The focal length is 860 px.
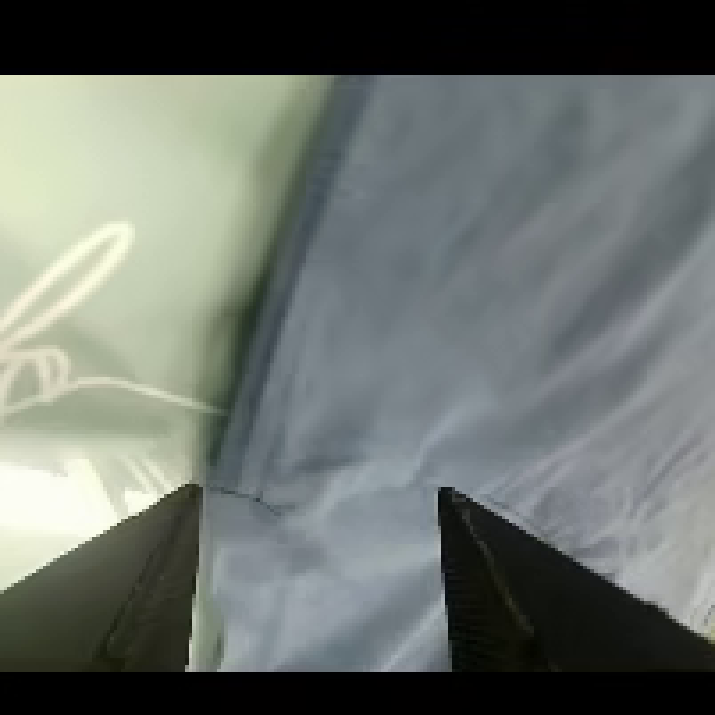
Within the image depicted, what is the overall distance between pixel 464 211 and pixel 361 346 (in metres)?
0.04

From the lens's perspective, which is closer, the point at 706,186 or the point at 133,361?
the point at 133,361

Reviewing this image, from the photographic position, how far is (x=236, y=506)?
0.697 ft

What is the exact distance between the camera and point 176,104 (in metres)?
0.14

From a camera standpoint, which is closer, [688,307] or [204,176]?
[204,176]

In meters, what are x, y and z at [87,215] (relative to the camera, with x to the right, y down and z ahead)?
(-0.045, -0.024, 0.143)

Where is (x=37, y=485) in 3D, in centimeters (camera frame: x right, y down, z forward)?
(-6.3, 2.5, 16.7)

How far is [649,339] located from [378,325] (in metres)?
0.15

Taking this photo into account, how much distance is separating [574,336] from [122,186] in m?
0.17

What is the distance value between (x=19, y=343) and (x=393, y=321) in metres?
0.09

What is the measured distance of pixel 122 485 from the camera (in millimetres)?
182

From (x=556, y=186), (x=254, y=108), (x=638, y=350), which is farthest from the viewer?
(x=638, y=350)

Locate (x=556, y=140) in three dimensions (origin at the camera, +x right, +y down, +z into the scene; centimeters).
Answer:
(5.0, -5.5, 21.8)

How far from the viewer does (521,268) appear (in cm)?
23.8

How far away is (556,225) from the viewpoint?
0.24m

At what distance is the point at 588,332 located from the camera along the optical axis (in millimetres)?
284

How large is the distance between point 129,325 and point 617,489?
0.916ft

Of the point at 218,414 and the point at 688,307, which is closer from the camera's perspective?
the point at 218,414

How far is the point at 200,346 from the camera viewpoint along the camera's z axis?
17.6cm

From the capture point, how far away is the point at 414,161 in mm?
188

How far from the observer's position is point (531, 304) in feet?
0.82

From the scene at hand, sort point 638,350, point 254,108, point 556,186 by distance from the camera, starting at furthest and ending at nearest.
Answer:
point 638,350
point 556,186
point 254,108

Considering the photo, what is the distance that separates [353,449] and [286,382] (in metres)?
0.04
